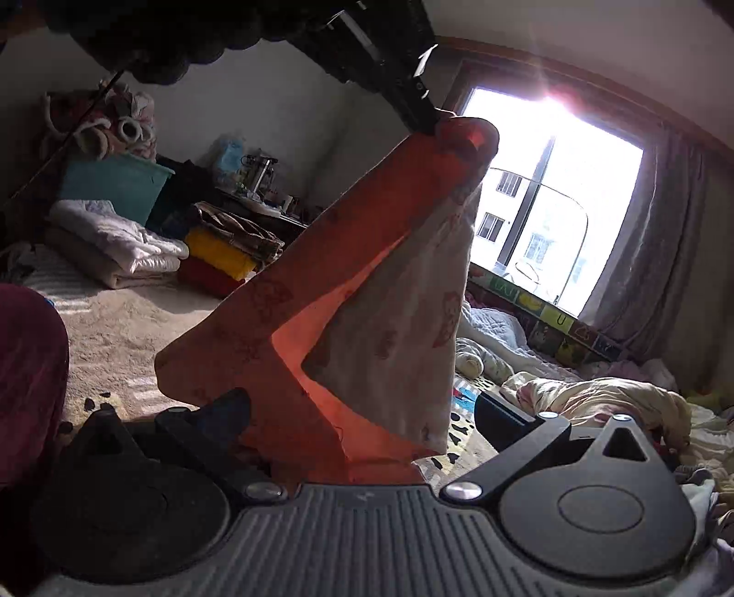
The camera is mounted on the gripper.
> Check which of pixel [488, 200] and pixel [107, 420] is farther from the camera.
Pixel [488, 200]
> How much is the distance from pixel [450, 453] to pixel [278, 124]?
7.1 ft
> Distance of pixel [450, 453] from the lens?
1.6 ft
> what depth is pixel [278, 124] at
6.3 ft
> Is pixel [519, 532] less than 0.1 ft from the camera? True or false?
False
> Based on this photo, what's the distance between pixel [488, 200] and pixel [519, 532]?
6.2 ft
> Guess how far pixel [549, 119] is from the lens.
4.8 ft
